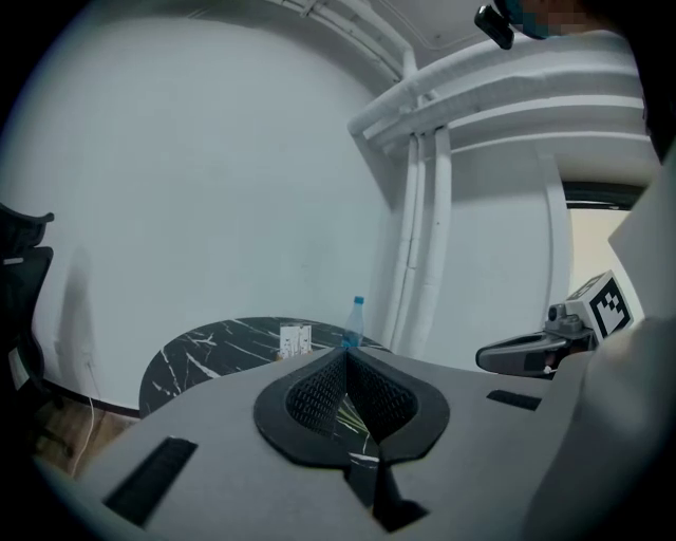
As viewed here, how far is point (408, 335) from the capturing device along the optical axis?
0.774 m

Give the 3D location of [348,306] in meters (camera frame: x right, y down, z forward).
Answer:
(0.050, 0.250, 1.060)

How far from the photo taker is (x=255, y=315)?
72.8cm

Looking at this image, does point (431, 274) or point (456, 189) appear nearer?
point (431, 274)

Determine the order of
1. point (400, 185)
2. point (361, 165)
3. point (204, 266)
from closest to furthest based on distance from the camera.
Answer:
point (204, 266)
point (361, 165)
point (400, 185)

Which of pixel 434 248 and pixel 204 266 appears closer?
pixel 204 266

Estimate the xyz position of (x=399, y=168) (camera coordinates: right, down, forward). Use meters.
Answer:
(0.504, -0.867, 1.182)

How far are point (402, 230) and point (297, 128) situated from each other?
86.3cm

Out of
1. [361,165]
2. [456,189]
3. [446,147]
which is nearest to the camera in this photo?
[446,147]

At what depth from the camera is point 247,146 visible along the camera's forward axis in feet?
2.004

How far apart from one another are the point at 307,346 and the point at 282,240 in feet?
1.797

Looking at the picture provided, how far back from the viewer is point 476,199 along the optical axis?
0.725 m

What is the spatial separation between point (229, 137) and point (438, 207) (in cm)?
109.9

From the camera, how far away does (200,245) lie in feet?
1.852

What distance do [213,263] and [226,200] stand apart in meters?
0.295

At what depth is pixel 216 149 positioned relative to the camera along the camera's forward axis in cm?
53.2

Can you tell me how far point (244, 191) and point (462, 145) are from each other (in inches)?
53.69

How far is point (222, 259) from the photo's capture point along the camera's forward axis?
626mm

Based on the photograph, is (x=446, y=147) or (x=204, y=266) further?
(x=446, y=147)

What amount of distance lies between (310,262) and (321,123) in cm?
90.4

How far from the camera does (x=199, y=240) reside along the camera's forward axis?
559 millimetres

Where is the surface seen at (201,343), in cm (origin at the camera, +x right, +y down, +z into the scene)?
(-45.0, 23.9, 39.2)

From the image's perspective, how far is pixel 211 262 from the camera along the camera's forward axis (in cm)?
60.0
